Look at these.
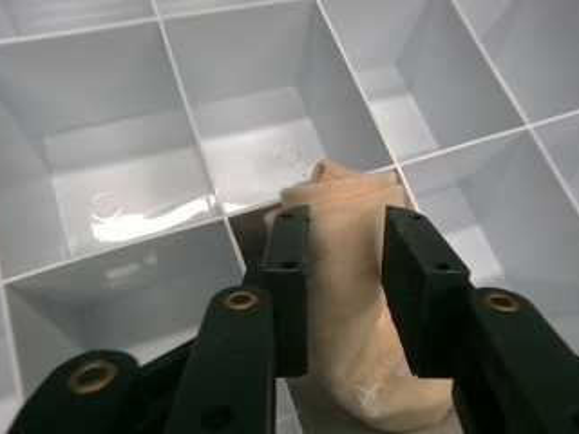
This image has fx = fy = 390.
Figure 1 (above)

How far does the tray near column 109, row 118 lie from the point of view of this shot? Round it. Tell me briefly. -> Close to 7 in.
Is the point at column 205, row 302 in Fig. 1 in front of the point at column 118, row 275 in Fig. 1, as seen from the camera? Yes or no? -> no
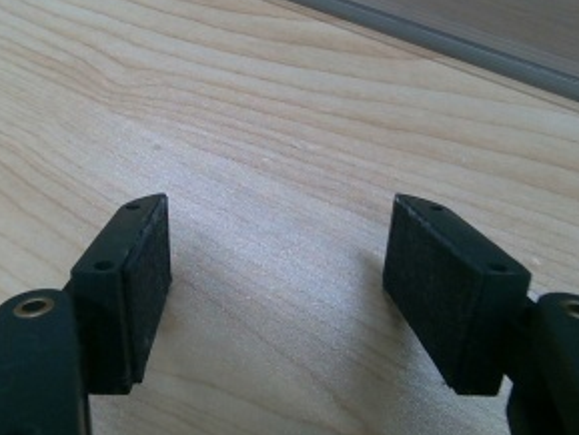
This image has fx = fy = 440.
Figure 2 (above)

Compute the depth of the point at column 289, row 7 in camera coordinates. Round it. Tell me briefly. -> Looks like 6 in.
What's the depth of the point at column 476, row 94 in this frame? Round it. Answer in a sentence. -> The depth is 6 in.
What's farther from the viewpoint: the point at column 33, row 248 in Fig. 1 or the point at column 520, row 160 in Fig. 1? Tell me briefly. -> The point at column 520, row 160 in Fig. 1.
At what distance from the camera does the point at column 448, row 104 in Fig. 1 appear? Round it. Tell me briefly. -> Somewhere near 7 in.
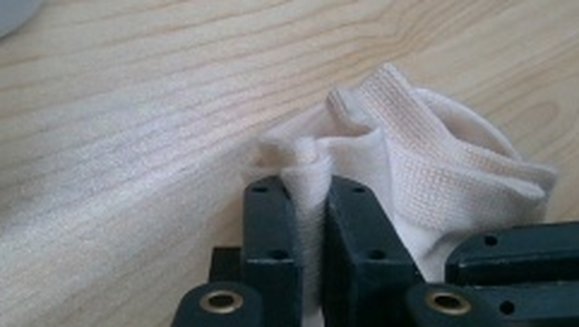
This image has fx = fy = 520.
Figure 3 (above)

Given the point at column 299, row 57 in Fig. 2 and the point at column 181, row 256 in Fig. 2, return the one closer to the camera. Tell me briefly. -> The point at column 181, row 256 in Fig. 2.
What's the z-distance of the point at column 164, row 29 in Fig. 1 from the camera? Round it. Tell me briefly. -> Roughly 6 in.
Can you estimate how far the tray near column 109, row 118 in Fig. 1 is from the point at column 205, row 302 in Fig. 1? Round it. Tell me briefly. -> Around 4 in, point to point.
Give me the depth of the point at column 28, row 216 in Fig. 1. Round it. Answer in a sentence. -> I'd estimate 5 in.
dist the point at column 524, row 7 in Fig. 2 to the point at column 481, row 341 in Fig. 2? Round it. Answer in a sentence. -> It's about 6 in.
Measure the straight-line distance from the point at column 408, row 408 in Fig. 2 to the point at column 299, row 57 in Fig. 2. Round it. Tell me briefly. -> About 4 in.
